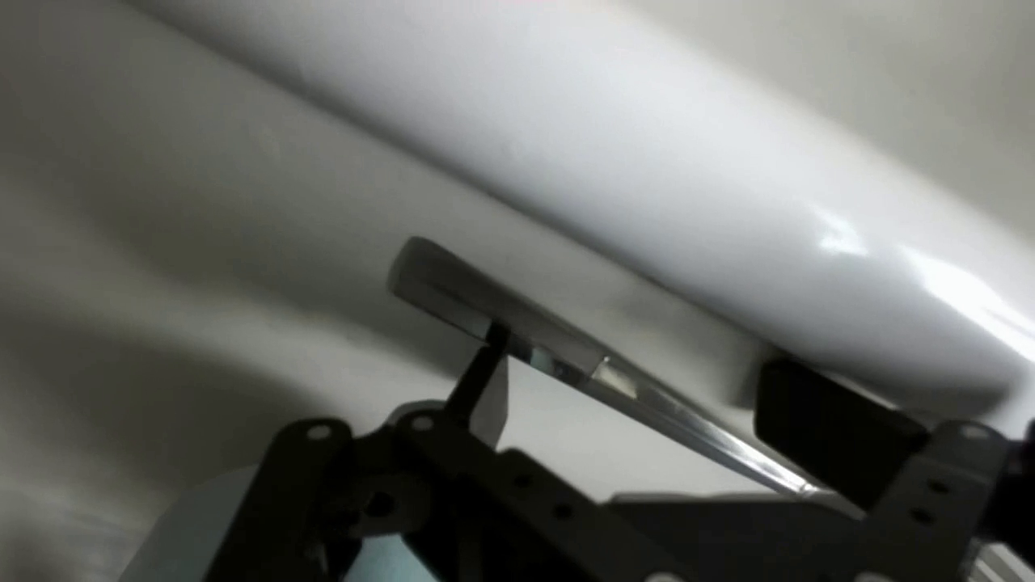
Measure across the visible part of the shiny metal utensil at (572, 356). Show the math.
True size: about 13.0 cm
Endpoints: (397, 259), (816, 492)
Apparent size = sqrt((816 - 397)^2 + (492 - 259)^2) = 479 px
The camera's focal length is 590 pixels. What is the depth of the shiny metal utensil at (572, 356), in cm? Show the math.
Depth = focal length * true size / apparent size = 590 * 13.0 / 479 = 16.0 cm
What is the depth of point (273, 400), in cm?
18.2
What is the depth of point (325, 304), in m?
0.157
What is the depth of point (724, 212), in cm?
11.4
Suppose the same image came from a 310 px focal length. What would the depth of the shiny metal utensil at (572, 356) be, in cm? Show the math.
Depth = focal length * true size / apparent size = 310 * 13.0 / 479 = 8.4 cm
